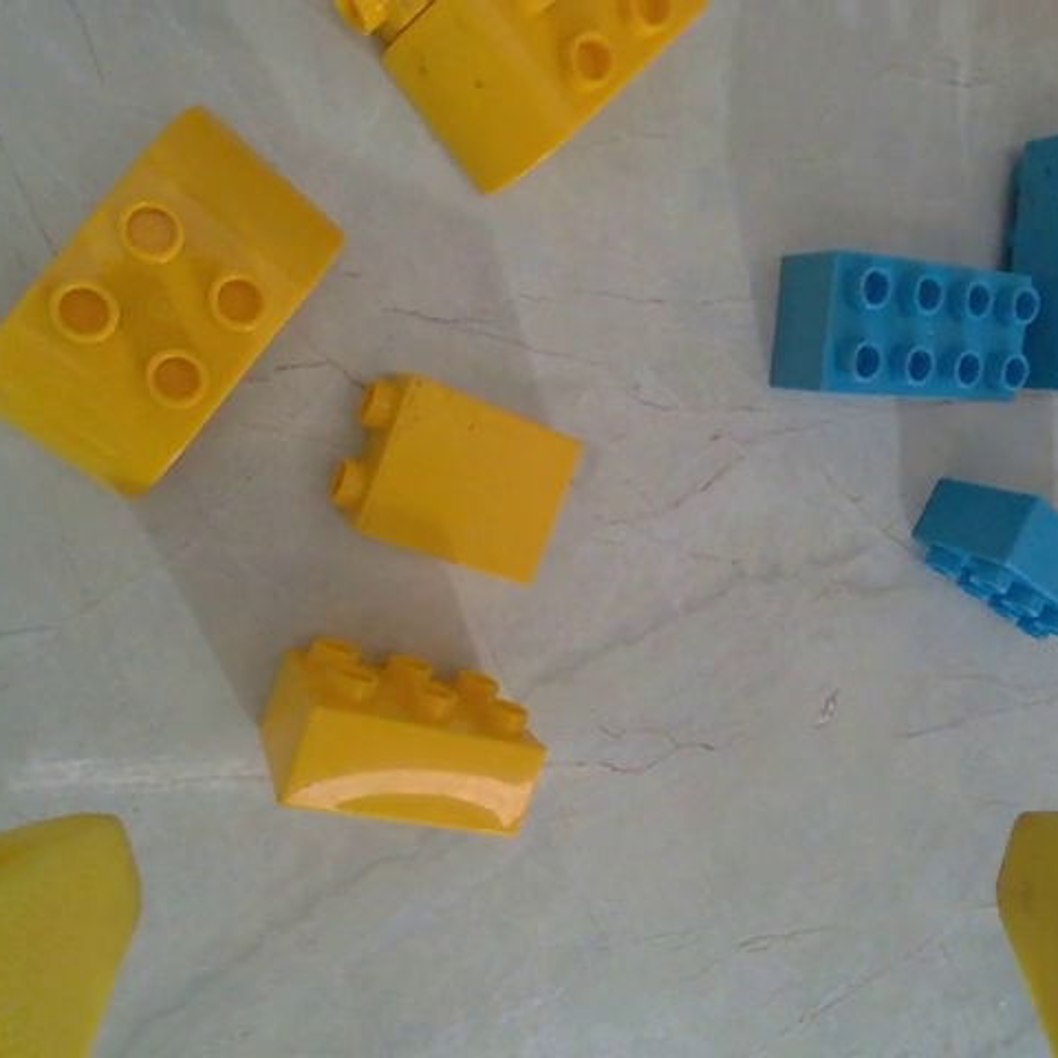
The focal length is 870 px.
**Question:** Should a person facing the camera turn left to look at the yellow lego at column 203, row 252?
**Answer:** No

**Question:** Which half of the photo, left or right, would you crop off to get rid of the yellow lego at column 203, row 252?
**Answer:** Left

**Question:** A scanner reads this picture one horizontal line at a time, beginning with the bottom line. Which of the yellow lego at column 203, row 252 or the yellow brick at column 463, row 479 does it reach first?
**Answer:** The yellow brick

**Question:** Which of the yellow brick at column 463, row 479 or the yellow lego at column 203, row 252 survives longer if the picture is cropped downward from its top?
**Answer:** The yellow brick

